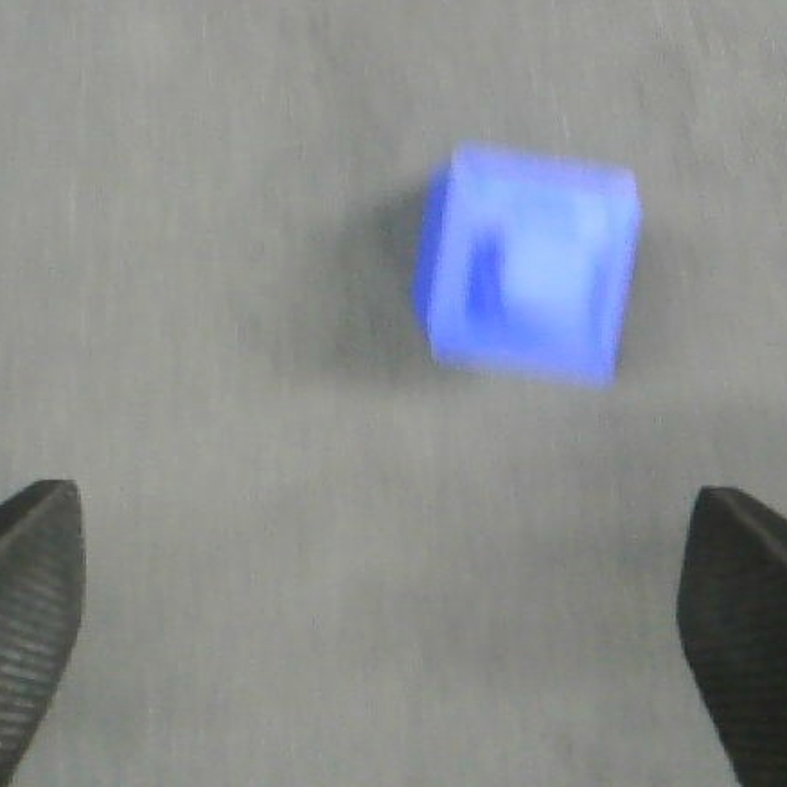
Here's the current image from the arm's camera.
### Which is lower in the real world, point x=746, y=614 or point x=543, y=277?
Point x=543, y=277

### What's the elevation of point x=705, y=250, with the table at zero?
About 0cm

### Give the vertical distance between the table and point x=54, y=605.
About 19cm

